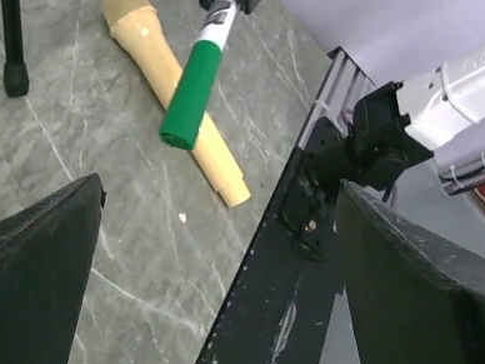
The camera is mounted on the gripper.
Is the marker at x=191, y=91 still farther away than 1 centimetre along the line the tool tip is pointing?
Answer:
Yes.
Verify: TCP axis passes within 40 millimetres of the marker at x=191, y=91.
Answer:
Yes.
